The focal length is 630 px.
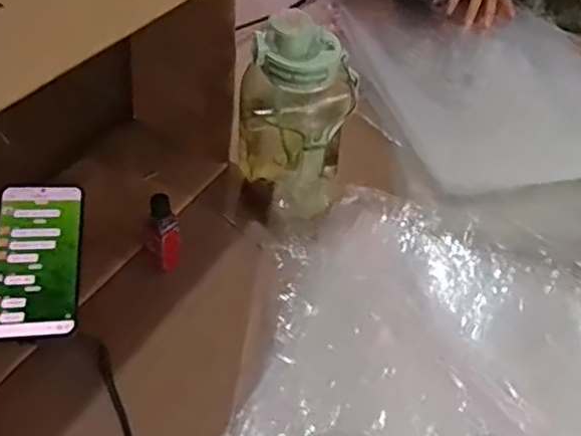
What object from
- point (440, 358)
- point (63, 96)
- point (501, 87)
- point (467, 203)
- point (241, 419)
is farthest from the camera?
point (501, 87)

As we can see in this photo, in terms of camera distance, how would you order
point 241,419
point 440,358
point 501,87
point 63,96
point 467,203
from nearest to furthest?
1. point 241,419
2. point 440,358
3. point 63,96
4. point 467,203
5. point 501,87

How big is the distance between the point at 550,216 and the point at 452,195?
11.1 centimetres

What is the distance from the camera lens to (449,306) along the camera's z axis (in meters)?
0.566

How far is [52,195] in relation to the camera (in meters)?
0.620

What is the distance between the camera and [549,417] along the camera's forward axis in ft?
1.703

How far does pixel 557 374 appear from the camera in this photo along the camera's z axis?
1.775ft

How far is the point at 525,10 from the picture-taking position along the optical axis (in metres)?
0.949

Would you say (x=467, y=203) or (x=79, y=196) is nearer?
(x=79, y=196)

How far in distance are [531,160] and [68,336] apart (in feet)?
1.765

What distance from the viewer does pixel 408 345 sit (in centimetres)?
54.1

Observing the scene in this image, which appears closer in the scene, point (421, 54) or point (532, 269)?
point (532, 269)

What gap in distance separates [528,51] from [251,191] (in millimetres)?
474

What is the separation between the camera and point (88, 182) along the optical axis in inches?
25.65

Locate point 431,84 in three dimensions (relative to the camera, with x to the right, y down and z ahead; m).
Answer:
(0.193, -0.182, 0.834)

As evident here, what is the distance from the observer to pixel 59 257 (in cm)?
58.7

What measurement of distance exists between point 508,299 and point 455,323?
0.057 m

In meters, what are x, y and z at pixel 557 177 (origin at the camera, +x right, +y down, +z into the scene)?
(0.317, -0.049, 0.730)

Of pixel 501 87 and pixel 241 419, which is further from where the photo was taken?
pixel 501 87

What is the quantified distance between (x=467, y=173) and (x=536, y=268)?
0.593ft

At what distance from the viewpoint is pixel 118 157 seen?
67.7 cm

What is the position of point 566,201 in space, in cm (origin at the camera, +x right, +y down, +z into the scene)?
(31.6, -2.0, 70.6)

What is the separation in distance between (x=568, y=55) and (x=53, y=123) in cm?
66.5
